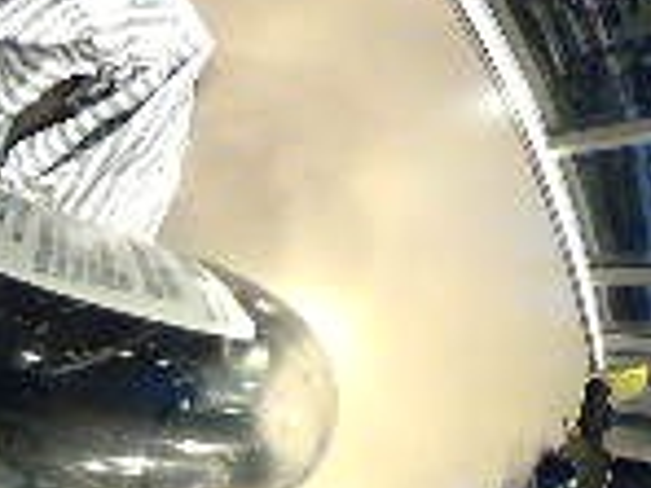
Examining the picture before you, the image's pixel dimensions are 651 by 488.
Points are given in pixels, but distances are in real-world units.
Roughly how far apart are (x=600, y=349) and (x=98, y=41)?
358.9 centimetres

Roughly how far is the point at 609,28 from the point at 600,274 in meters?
1.873

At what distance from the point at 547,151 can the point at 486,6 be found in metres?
0.850

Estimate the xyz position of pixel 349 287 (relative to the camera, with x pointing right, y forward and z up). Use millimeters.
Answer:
(24, 330, -44)

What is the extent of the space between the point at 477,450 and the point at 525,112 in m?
1.565

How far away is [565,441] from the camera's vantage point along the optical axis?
821 mm

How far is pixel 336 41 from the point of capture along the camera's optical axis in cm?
32.3

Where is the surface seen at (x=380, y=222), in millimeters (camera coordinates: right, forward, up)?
(60, 357, 24)

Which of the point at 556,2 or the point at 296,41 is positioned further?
the point at 556,2

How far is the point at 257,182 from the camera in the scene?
0.904 ft

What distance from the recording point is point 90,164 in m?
0.163

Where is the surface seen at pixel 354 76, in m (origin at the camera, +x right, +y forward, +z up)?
(0.030, 0.338, 0.183)

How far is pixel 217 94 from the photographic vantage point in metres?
0.254

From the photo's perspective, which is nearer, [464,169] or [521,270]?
[464,169]

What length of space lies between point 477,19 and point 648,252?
2.070 metres

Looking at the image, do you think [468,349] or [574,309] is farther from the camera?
[574,309]

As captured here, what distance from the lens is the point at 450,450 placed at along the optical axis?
1.401 ft

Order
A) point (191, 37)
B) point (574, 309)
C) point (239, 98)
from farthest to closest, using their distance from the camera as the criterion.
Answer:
point (574, 309), point (239, 98), point (191, 37)

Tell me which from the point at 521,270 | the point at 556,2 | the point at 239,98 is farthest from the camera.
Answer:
the point at 556,2

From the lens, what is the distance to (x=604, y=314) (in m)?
2.483

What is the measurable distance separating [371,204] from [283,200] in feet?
0.343

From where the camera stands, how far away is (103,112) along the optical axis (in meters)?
0.160

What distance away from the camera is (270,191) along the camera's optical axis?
0.282 metres
